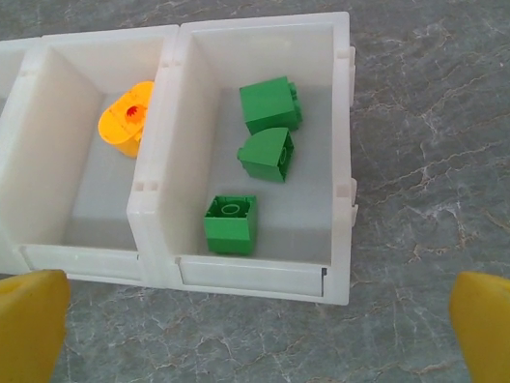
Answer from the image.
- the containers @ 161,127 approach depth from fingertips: 16 centimeters
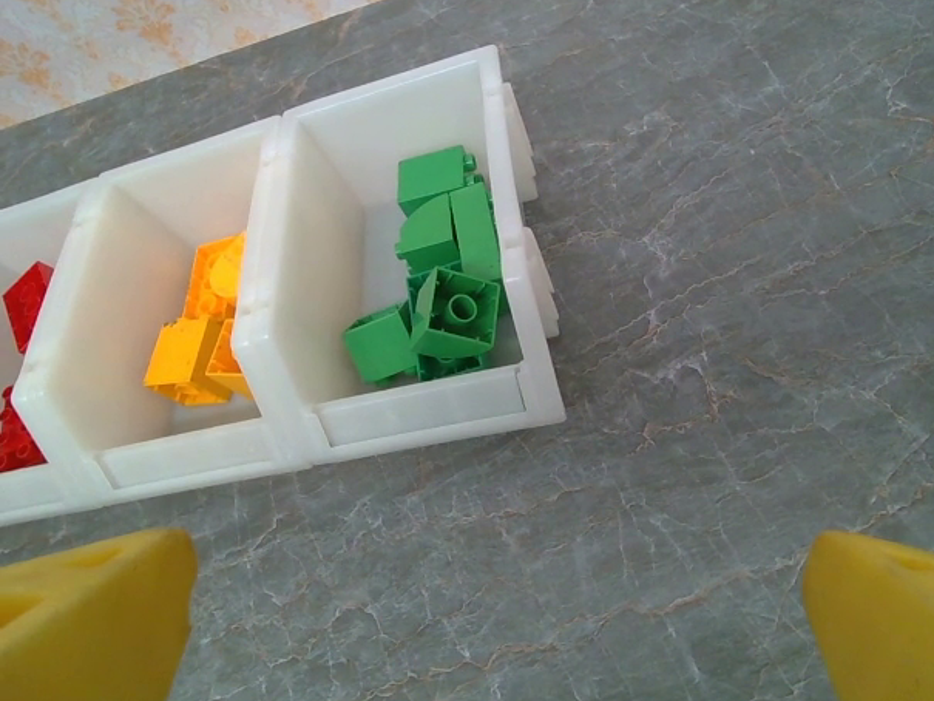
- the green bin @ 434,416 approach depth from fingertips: 15 centimeters
